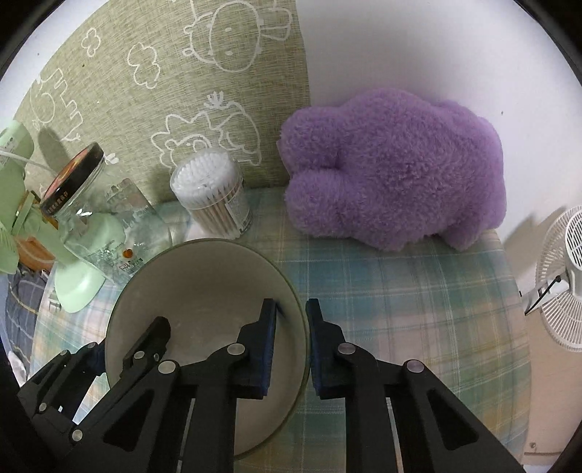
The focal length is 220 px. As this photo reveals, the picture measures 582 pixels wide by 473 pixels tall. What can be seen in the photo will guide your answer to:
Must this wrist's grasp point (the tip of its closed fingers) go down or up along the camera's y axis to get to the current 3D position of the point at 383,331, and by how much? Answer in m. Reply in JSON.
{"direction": "down", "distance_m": 0.026}

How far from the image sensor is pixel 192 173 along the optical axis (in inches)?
6.65

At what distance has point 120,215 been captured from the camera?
0.142m

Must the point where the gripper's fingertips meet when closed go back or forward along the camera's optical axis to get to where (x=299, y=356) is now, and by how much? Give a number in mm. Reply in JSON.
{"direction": "back", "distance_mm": 34}

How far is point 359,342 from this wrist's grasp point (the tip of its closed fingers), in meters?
0.063

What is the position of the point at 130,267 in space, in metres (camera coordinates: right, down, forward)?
(-0.142, 0.017, 0.163)

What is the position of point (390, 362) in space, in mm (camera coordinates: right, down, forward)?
(74, 83, 137)

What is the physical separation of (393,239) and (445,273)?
0.063 meters

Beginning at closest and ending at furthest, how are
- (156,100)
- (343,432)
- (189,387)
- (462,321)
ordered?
(189,387)
(343,432)
(462,321)
(156,100)

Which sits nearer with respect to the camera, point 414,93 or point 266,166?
point 414,93

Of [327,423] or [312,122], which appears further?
[312,122]

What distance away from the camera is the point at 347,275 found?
0.181m

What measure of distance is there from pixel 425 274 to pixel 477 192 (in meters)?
0.085

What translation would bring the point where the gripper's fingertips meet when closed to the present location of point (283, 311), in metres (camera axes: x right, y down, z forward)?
(-0.004, -0.004, -0.015)

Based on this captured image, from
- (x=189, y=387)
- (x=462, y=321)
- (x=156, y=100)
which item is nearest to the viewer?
(x=189, y=387)

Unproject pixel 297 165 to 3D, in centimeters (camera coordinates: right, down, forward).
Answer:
(0.6, -6.9, 17.6)

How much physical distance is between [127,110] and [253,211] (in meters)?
0.192

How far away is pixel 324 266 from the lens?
0.189 meters

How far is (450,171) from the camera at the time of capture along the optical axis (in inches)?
4.78

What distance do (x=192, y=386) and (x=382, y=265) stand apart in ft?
0.548

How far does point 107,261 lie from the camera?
0.146 metres

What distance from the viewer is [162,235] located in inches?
8.00

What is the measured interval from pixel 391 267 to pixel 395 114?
124mm

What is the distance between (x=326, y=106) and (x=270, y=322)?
187 millimetres

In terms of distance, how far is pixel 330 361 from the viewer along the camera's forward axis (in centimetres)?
7.6

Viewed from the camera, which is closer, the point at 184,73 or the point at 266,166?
the point at 184,73

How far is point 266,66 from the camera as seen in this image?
5.69 inches
